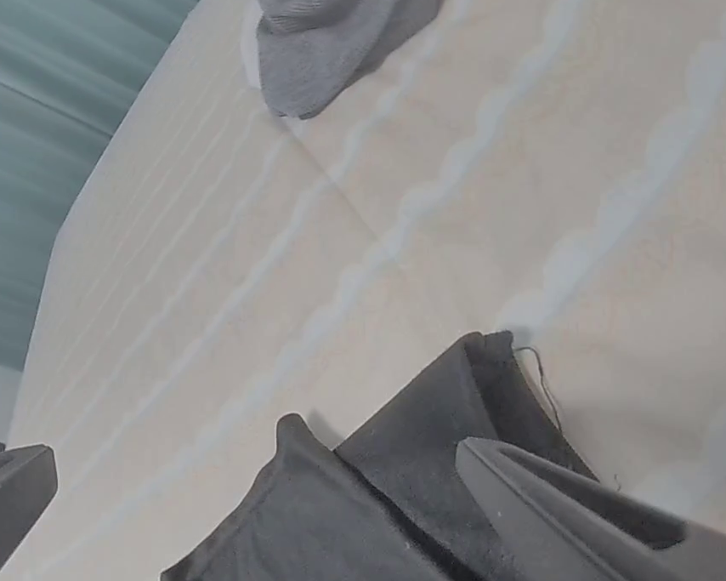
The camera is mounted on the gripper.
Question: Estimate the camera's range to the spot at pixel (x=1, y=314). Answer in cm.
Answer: About 164.4 centimetres

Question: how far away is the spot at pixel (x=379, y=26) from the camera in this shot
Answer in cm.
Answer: About 24.8 centimetres

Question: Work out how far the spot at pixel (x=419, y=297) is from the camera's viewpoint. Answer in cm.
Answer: About 20.0 centimetres

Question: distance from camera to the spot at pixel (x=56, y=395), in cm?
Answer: About 56.4 centimetres

